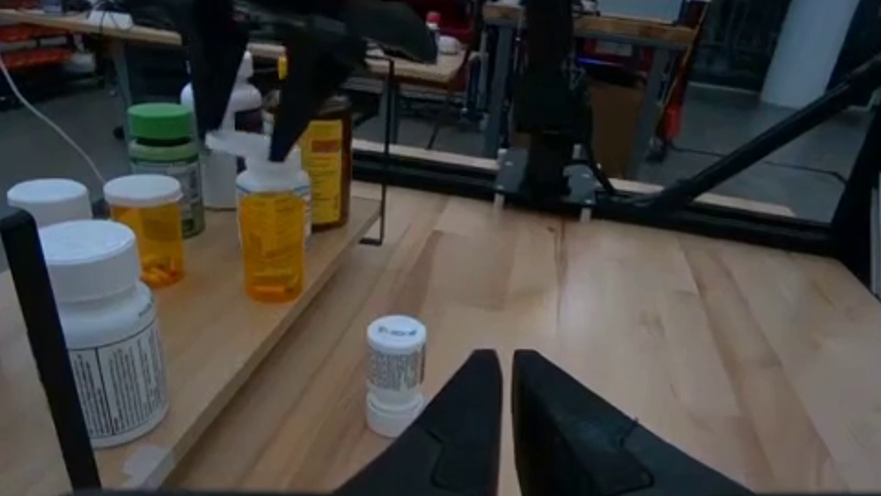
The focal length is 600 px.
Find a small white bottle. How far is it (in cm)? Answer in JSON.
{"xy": [90, 247], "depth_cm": 24.3}
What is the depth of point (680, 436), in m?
0.392
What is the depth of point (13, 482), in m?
0.250
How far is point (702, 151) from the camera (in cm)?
347.0
